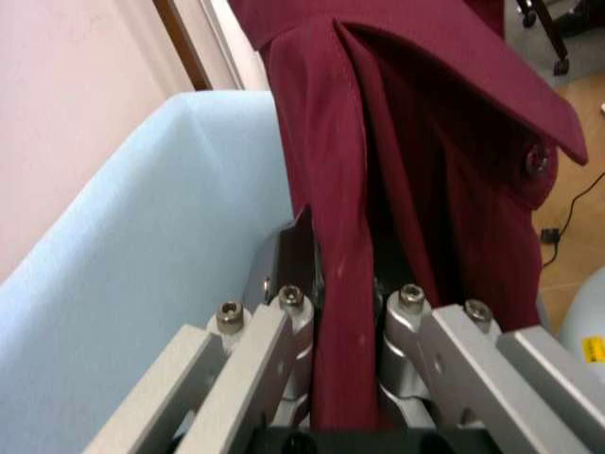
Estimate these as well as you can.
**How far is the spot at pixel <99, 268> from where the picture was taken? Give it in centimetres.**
50.3 centimeters.

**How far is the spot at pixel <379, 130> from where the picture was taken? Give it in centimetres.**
11.9 centimeters.

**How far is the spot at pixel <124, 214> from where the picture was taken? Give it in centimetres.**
55.6 centimeters.

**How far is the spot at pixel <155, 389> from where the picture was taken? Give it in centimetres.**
6.9 centimeters.

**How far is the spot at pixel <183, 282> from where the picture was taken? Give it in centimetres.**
64.3 centimeters.

